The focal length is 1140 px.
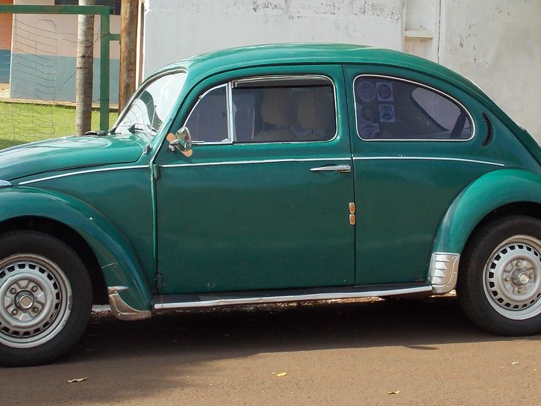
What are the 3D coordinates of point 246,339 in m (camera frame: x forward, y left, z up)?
(6.78, 0.14, -0.81)

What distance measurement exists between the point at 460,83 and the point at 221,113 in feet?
5.02

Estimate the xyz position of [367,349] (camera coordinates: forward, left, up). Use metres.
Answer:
(6.52, -0.55, -0.84)

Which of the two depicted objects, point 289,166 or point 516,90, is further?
point 516,90

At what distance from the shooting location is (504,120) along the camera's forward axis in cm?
694

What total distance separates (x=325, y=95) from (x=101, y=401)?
221 cm

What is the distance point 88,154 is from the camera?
6.24 meters

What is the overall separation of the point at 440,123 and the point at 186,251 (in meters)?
1.73

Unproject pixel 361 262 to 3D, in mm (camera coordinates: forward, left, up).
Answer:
(6509, -520, -338)

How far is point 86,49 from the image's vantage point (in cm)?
1112

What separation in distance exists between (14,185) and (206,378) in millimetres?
1446

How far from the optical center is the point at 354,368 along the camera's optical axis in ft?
20.0

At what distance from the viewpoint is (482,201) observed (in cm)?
655

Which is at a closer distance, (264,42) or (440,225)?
(440,225)

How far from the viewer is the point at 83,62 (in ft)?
36.8

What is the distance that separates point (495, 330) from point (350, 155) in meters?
1.36

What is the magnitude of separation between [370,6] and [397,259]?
13.6 feet

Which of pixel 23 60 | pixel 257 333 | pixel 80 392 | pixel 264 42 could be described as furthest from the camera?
pixel 23 60

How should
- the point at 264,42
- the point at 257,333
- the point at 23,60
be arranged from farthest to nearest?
the point at 23,60 → the point at 264,42 → the point at 257,333

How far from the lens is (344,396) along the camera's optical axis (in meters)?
5.59

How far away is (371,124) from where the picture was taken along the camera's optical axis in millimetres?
6617

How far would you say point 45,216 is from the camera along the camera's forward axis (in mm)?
5923

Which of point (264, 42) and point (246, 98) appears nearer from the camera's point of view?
point (246, 98)
